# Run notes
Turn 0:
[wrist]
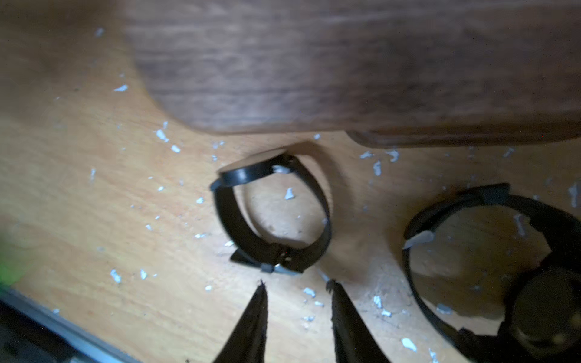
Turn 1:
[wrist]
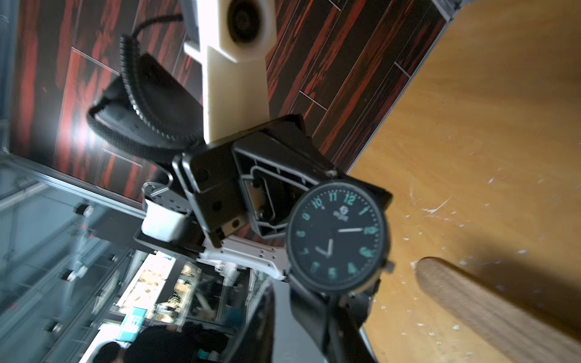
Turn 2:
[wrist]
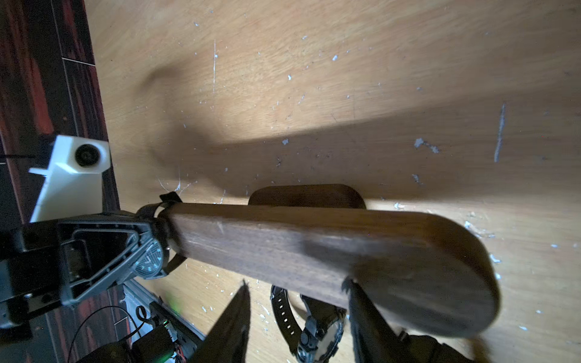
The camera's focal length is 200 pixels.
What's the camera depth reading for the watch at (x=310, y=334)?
Roughly 0.165 m
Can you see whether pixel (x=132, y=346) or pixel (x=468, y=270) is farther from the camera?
Pixel (x=132, y=346)
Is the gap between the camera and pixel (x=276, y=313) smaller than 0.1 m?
No
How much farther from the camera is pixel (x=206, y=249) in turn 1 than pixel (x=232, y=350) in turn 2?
0.370 m
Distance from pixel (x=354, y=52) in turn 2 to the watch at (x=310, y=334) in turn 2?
Roughly 0.213 m
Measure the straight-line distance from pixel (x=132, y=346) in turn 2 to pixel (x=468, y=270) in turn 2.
Roughly 0.532 m
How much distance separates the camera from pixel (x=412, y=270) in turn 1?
Roughly 0.378 m
